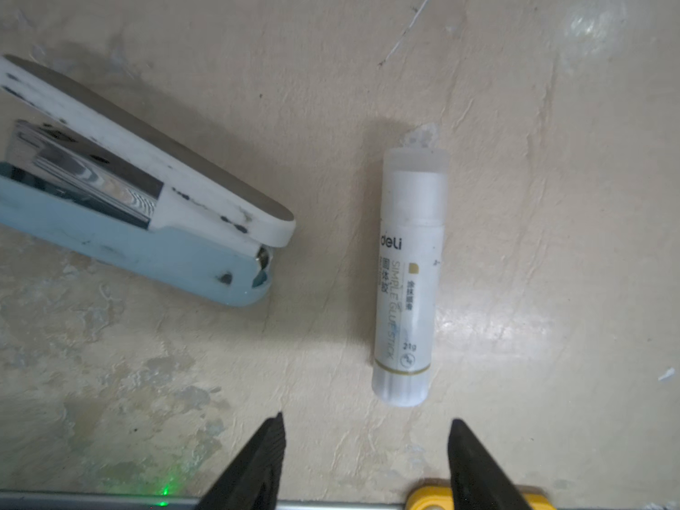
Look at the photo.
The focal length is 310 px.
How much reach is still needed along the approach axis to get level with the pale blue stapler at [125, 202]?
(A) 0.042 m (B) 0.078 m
(A)
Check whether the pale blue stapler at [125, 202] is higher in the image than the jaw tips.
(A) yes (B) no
(A)
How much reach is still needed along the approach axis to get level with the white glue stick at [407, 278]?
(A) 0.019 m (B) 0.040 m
(B)
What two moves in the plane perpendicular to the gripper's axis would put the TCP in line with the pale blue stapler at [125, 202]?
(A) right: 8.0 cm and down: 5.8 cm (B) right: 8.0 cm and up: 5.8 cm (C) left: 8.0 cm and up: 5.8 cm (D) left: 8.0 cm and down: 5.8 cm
(C)
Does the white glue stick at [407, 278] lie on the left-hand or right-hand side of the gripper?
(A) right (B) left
(A)
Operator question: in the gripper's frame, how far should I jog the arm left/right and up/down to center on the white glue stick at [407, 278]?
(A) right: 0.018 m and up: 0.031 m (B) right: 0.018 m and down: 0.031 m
(A)
